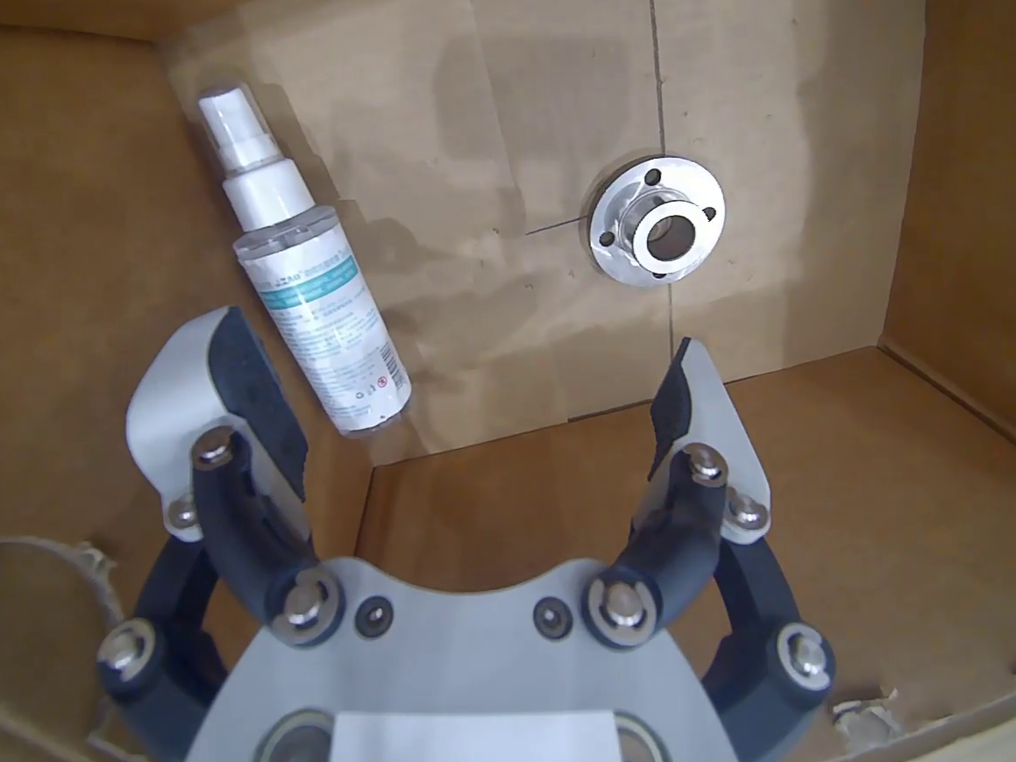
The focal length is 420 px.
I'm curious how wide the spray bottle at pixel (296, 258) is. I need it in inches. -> 1.5 inches
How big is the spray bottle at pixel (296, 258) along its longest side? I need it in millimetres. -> 137 millimetres.
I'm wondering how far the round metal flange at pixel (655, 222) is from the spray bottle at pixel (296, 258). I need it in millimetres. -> Around 133 millimetres.
